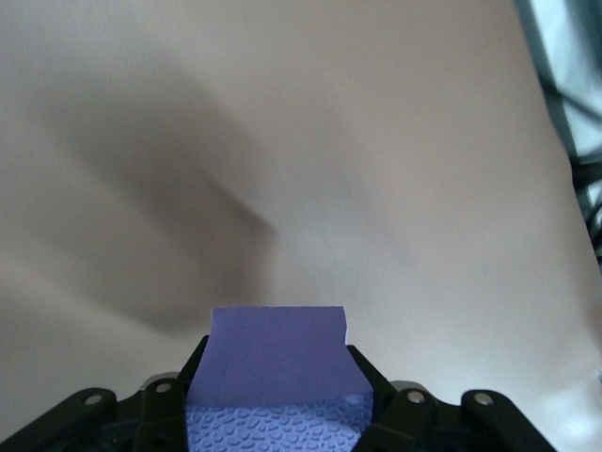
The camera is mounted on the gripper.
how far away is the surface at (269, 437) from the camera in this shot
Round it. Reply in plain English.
That's 11 cm.
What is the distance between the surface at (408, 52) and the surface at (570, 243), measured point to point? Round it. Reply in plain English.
I get 22 cm.
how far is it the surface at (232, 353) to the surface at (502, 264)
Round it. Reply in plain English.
Approximately 23 cm.
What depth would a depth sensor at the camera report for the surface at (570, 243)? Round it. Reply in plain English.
It's roughly 29 cm from the lens.
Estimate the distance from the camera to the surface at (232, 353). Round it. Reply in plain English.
13 cm from the camera.
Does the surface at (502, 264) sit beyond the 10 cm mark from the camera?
yep
